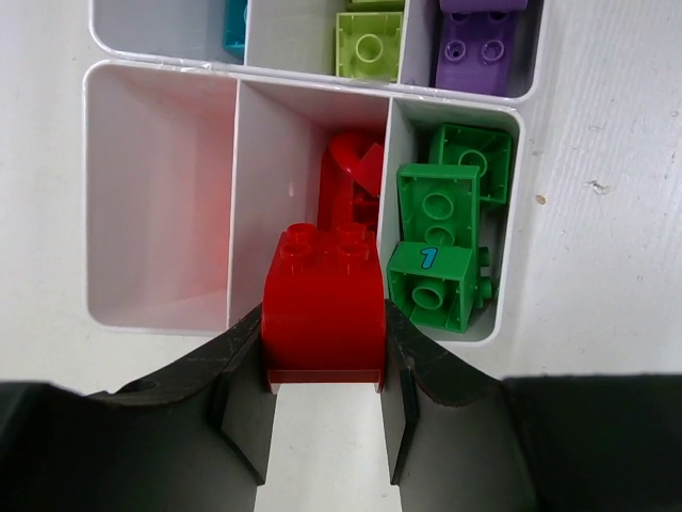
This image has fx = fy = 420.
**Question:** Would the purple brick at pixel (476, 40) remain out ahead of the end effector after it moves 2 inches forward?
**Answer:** Yes.

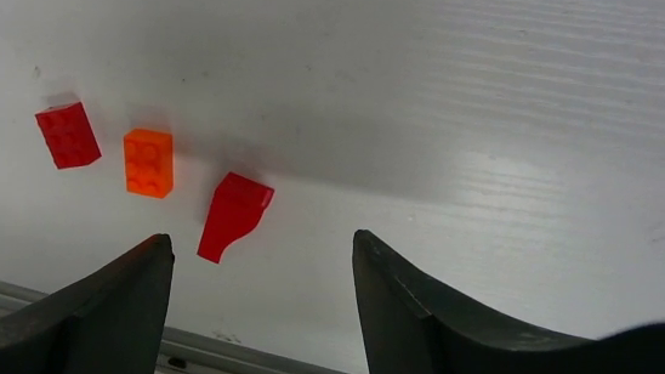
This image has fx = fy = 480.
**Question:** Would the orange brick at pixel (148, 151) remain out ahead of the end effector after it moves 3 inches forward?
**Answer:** No.

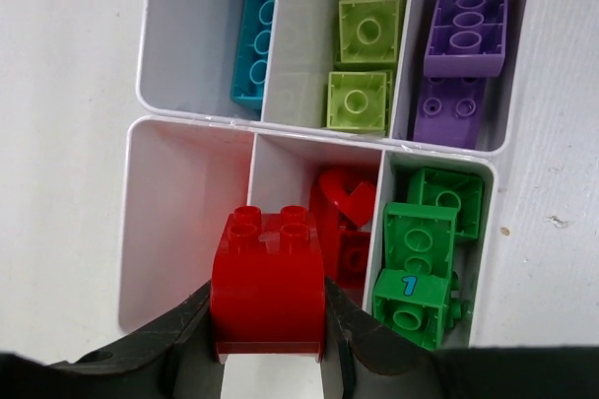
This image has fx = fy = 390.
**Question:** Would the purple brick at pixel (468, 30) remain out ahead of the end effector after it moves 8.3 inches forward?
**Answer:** No.

